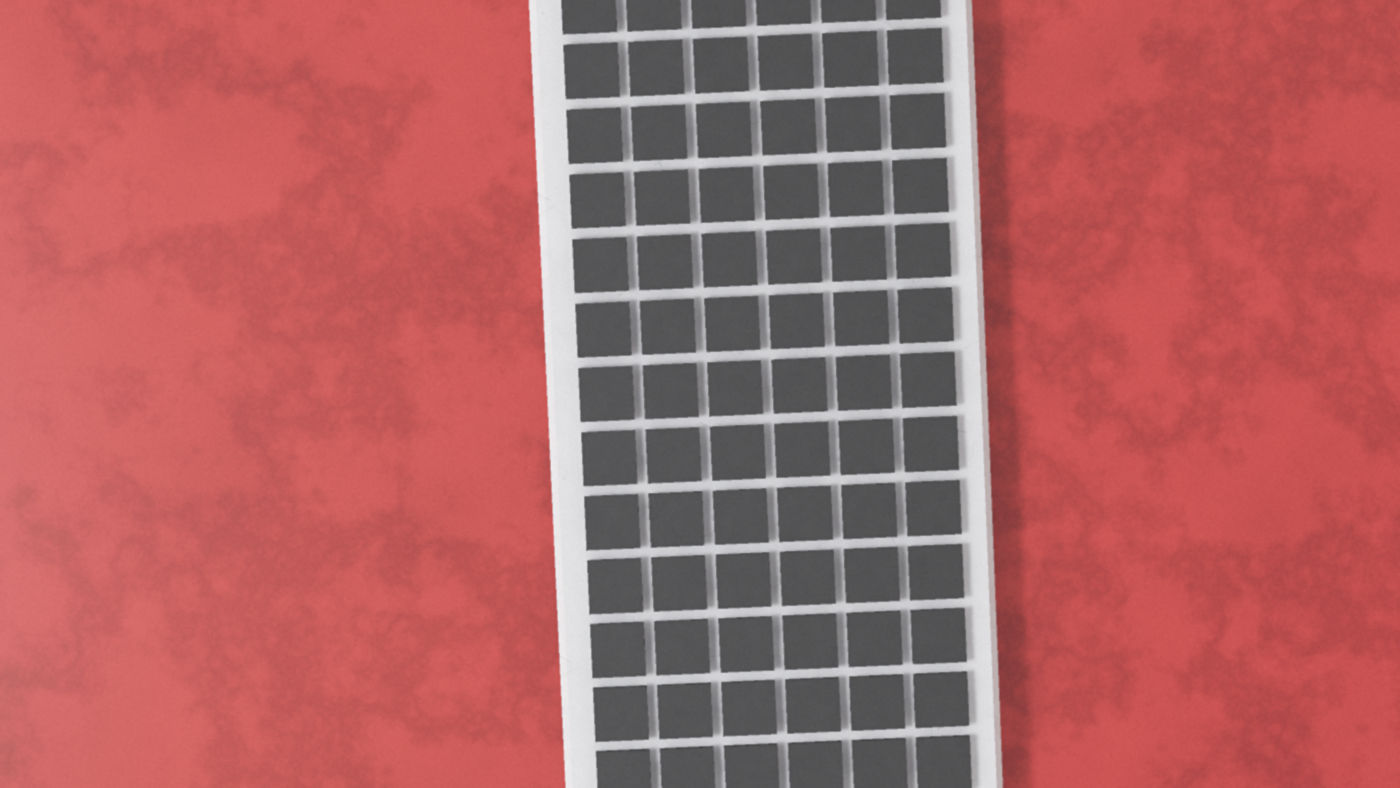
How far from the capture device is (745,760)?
0.893 metres

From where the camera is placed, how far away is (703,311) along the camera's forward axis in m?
0.889

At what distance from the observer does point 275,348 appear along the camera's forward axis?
90.4 centimetres

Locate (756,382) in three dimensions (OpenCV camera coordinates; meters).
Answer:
(0.017, -0.003, 0.887)

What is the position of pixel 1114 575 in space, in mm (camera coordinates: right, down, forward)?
(125, 55, 907)

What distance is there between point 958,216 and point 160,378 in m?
0.243

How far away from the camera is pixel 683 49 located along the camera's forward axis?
0.886 m

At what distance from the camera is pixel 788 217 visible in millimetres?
885

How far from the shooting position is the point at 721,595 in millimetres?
891

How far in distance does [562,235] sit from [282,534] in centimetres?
12.5

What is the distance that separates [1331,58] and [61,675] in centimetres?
42.4

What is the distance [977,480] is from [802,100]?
0.123 m

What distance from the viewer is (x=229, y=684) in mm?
909

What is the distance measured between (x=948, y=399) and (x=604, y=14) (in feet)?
0.497

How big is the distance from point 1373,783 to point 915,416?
17.9cm

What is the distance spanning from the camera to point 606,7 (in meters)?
0.882

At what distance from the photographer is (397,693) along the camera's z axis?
0.909 metres

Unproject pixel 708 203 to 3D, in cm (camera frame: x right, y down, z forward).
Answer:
(0.2, -5.6, 88.5)
